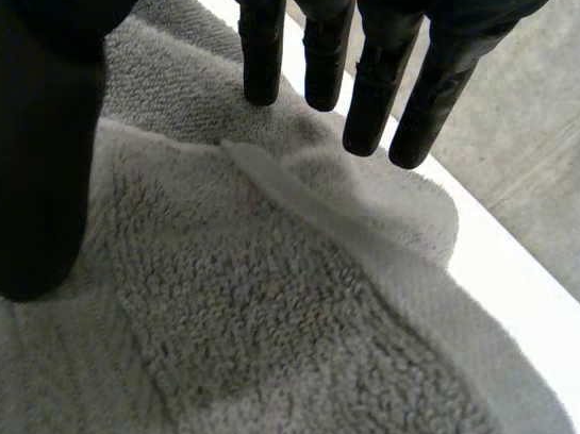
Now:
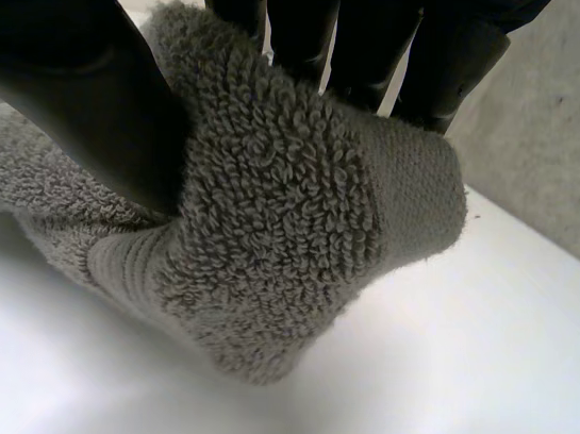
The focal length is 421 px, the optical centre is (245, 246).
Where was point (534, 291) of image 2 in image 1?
out of view
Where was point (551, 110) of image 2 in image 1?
out of view
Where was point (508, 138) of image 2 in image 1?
out of view
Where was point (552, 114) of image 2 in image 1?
out of view
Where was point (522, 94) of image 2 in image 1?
out of view
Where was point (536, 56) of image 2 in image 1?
out of view
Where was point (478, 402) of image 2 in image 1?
out of view
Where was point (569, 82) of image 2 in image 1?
out of view
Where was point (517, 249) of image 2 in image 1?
out of view
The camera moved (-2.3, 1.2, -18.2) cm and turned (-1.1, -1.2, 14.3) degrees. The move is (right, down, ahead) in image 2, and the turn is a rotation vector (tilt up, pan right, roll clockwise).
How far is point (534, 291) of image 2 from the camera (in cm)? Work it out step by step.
Same point in image 1: out of view, so can't triangulate
Depth ≈ 46.5 cm
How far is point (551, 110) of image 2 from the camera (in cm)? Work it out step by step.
Same point in image 1: out of view, so can't triangulate
Depth ≈ 54.7 cm
